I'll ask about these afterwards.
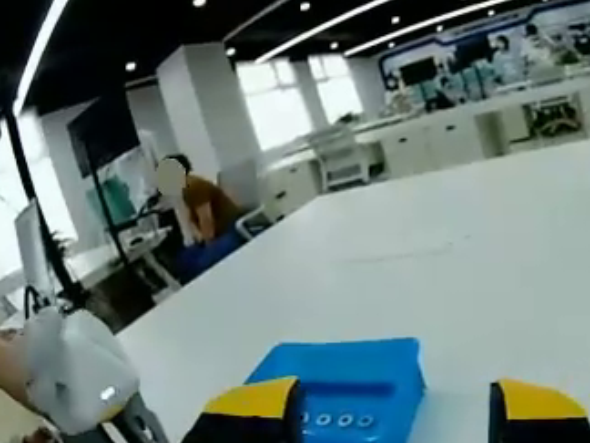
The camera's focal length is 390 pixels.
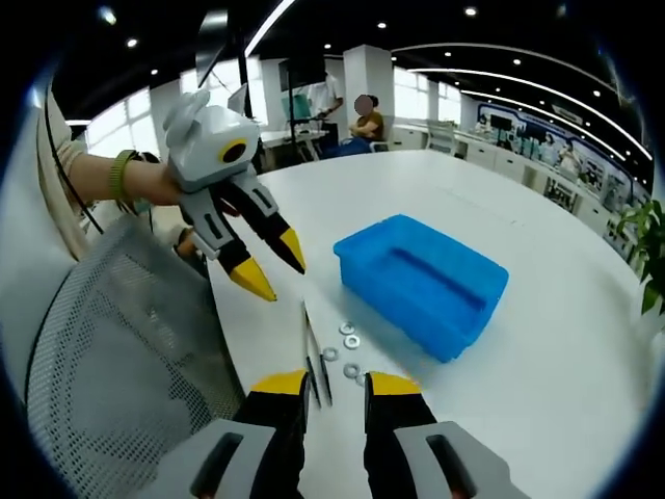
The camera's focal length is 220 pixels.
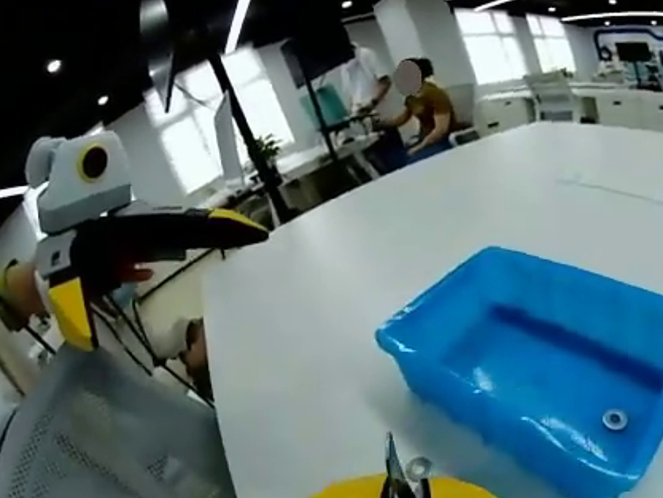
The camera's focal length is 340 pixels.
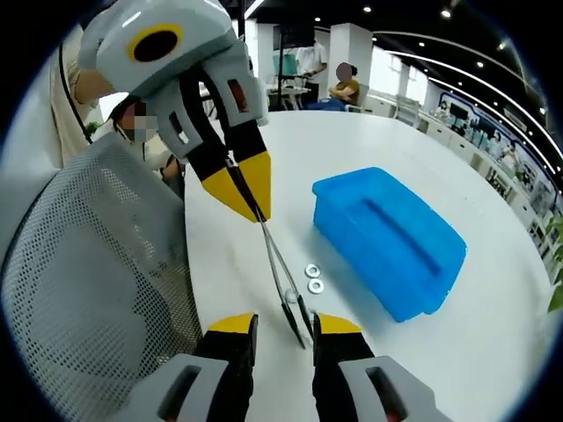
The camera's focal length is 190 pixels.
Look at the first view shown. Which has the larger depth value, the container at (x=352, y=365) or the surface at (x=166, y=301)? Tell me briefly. The surface at (x=166, y=301), it's more distant.
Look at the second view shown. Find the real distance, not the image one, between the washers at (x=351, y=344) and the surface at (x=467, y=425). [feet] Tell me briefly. They're about 0.4ft apart.
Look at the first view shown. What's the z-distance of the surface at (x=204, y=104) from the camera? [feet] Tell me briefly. The depth is 12.9ft.
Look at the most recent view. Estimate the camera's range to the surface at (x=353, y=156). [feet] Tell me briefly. About 1.2ft.
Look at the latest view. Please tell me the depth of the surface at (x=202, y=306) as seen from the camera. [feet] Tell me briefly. The camera is 0.5ft from the surface at (x=202, y=306).
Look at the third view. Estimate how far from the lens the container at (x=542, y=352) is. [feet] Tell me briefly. The depth is 0.6ft.
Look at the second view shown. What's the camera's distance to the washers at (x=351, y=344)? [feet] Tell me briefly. The depth is 0.7ft.
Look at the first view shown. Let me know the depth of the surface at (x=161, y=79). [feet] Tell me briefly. 13.4ft or so.
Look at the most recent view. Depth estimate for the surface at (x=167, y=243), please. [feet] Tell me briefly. Looks like 0.6ft.
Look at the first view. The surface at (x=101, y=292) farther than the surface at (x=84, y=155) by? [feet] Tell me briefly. 2.3ft.
